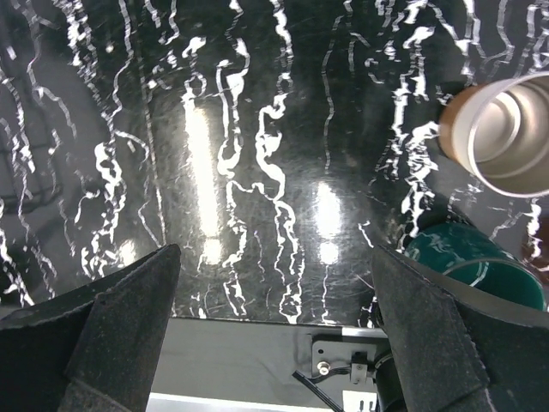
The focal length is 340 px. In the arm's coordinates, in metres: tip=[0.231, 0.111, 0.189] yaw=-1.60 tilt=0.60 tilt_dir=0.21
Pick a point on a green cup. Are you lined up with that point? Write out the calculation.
Green cup: at (455, 249)
Where the gripper would land if lowered straight down: (305, 176)
Gap right in the picture ≈ 0.123 m
Gap up in the picture ≈ -0.045 m
Picture right, in the arm's axes = (cos(yaw), sin(yaw)) = (cos(-1.60), sin(-1.60)) = (-0.029, -1.000)
Picture up, in the arm's axes = (-sin(yaw), cos(yaw)) = (1.000, -0.029)
Move = gap right × picture right + gap up × picture up = 0.123 × (-0.029, -1.000) + (-0.045) × (1.000, -0.029) = (-0.049, -0.122) m
Target = tip + move = (0.231, 0.111) + (-0.049, -0.122) = (0.182, -0.011) m
Length of the move = √((-0.049)² + (-0.122)²) = 0.131 m
Lined up (within 0.02 m)? 0.131 ≥ 0.02, so no
